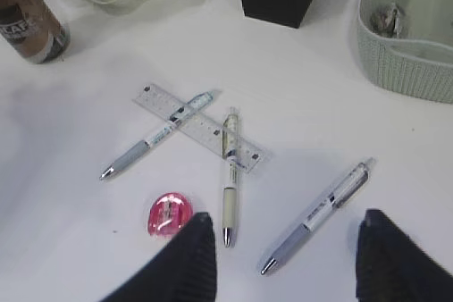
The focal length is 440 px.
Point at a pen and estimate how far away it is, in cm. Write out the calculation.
Location: (326, 205)
Endpoints: (262, 269), (374, 159)
Apparent size = sqrt((374 - 262)^2 + (269 - 159)^2) = 157 px
True size: about 14.9 cm
Distance = focal length * true size / apparent size = 440 * 14.9 / 157 = 41.8 cm
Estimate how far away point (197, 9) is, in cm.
55.3
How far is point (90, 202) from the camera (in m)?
0.430
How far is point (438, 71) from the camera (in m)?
0.397
